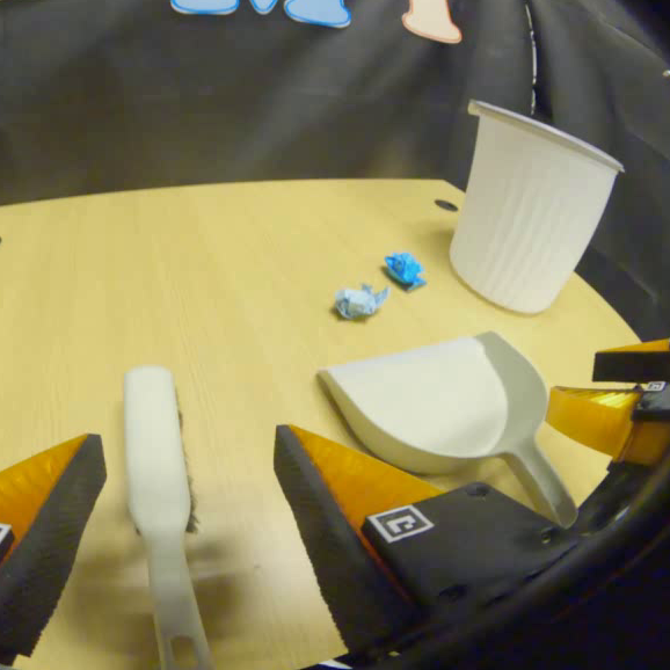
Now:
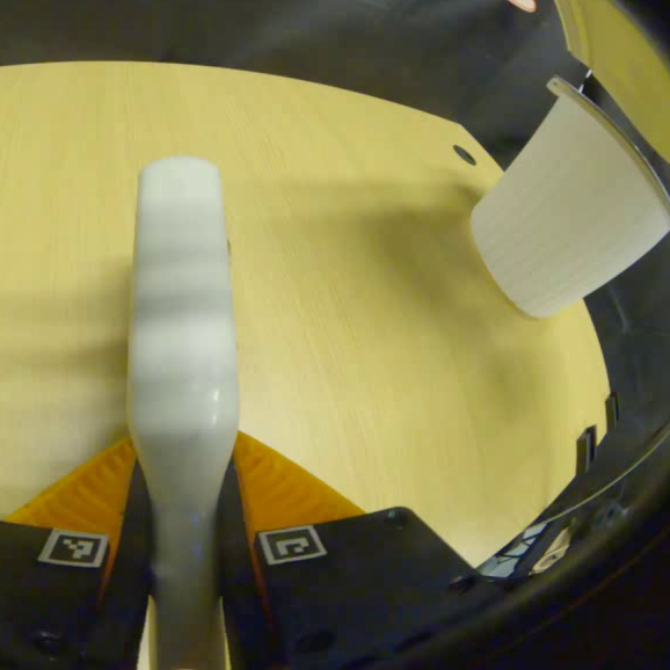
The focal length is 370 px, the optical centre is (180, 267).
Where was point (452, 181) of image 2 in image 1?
[433, 230]
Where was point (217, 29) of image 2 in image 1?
[214, 151]
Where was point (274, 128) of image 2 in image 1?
[270, 221]
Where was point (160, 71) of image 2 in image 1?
[177, 193]
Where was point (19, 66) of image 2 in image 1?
[66, 197]
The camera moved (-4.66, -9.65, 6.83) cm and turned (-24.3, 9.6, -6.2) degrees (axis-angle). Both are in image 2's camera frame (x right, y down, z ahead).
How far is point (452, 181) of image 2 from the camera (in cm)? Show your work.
Same point in image 1: (433, 230)
Lens distortion: too large to triangulate
Estimated depth: about 45.6 cm
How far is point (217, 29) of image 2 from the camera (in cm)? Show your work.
Same point in image 1: (214, 151)
Lens distortion: too large to triangulate
Estimated depth: about 41.7 cm
